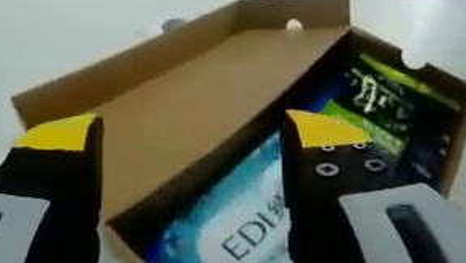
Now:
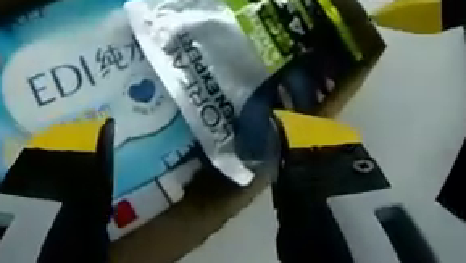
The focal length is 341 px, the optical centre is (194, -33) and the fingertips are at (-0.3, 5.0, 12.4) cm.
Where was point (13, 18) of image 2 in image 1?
[189, 207]
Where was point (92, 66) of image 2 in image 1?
[269, 215]
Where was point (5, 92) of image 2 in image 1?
[205, 261]
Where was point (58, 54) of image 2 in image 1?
[238, 217]
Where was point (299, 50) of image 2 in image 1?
[412, 129]
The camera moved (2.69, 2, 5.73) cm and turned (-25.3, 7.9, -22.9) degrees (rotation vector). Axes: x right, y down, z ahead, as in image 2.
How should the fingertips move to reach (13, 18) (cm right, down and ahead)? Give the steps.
Same point in image 1: (189, 207)
Lens distortion: large, but it has little effect on this depth
Corrected for the turn = (189, 207) rotated by (25.3, -7.9, 22.9) degrees = (94, 7)
Disparity in x = 94 - 13 = 81 px
Pixels from centre = 94 - 194 = -100 px
Depth = (focal length · move right - pixels from centre · move ahead) / disparity = (341 · 2.69 - (-100) · 5.73) / 81 = (917.29 - (-573)) / 81 = 1490.29 / 81 = 18.4 cm
Right of the camera ≈ -10.9 cm
Down from the camera ≈ 3.1 cm
Offset = (right, down, depth) - fingertips = (-10.9, 3.1, 18.4) - (-0.3, 5.0, 12.4) = (-10.6, -1.9, 6.0) cm
If I closed now, would that point be between the fingertips? no
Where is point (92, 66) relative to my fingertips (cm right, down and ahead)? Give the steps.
Same point in image 1: (269, 215)
Lens distortion: large, but it has little effect on this depth
Corrected for the turn = (269, 215) rotated by (25.3, -7.9, 22.9) degrees = (156, 33)
Disparity in x = 156 - 92 = 64 px
Pixels from centre = 156 - 194 = -38 px
Depth = (focal length · move right - pixels from centre · move ahead) / disparity = (341 · 2.69 - (-38) · 5.73) / 64 = (917.29 - (-217.74)) / 64 = 1135.03 / 64 = 17.7 cm
Right of the camera ≈ -5.7 cm
Down from the camera ≈ 5.5 cm
Offset = (right, down, depth) - fingertips = (-5.7, 5.5, 17.7) - (-0.3, 5.0, 12.4) = (-5.4, 0.5, 5.3) cm
If I closed now, would that point be between the fingertips? no
